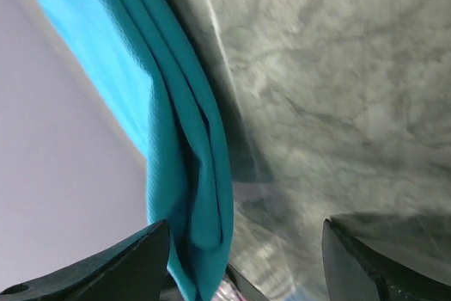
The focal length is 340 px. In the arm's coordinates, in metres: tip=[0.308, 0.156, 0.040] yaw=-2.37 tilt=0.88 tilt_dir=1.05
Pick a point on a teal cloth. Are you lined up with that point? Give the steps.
Teal cloth: at (124, 35)
Going straight down, the gripper lands at: (293, 190)
Error right in the image ≈ -0.074 m
Error up in the image ≈ 0.054 m
Image right, in the arm's axes = (cos(yaw), sin(yaw)) = (cos(-2.37), sin(-2.37)) = (-0.717, -0.697)
Image up, in the arm's axes = (-sin(yaw), cos(yaw)) = (0.697, -0.717)
Move = error right × image right + error up × image up = -0.074 × (-0.717, -0.697) + 0.054 × (0.697, -0.717) = (0.091, 0.013) m
New position = tip + move = (0.308, 0.156) + (0.091, 0.013) = (0.399, 0.169) m
Distance to move = √(0.091² + 0.013²) = 0.092 m
Lined up (within 0.02 m)? 0.092 ≥ 0.02, so no
